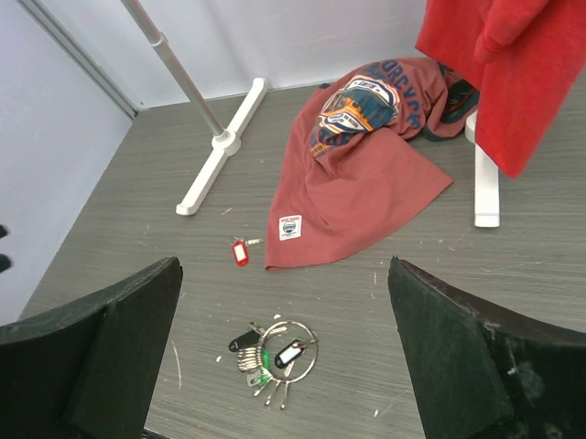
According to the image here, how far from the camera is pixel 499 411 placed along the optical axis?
2.83 inches

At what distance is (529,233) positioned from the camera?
45.8cm

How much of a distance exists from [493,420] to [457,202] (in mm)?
490

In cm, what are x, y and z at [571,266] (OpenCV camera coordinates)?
(33.7, 5.1, 42.2)

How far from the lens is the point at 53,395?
0.230 ft

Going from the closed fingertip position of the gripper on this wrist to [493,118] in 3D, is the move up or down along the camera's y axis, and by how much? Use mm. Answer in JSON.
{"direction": "up", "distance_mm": 133}

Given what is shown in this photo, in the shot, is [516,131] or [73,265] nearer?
[516,131]

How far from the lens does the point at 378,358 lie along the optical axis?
17.68 inches

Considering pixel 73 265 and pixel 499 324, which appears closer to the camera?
pixel 499 324

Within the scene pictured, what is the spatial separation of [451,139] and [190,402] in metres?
0.56

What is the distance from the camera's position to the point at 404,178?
53.6cm

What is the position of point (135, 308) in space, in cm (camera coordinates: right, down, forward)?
(-4.5, 2.5, 10.6)

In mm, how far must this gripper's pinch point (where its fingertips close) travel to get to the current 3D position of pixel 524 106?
322

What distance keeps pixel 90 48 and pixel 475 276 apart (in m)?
0.98

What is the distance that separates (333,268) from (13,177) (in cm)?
73.1

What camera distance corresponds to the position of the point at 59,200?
869 mm

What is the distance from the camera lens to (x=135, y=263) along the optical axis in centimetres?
69.6

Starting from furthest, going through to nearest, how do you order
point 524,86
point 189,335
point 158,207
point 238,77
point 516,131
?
point 238,77 → point 158,207 → point 189,335 → point 516,131 → point 524,86

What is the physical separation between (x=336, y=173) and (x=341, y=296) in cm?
20.4

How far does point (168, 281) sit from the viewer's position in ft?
0.45

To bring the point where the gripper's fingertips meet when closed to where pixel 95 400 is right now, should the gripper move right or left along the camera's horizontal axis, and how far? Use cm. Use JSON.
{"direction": "left", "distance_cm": 4.4}

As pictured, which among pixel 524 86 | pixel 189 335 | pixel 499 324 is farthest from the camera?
pixel 189 335

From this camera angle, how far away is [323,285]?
527mm

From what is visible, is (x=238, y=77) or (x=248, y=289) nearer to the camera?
(x=248, y=289)

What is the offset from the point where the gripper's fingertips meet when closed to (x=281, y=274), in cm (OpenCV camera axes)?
(-0.8, 6.2, 41.3)

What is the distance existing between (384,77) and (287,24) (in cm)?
24.2

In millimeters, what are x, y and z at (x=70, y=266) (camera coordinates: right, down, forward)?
(-466, 92, 766)
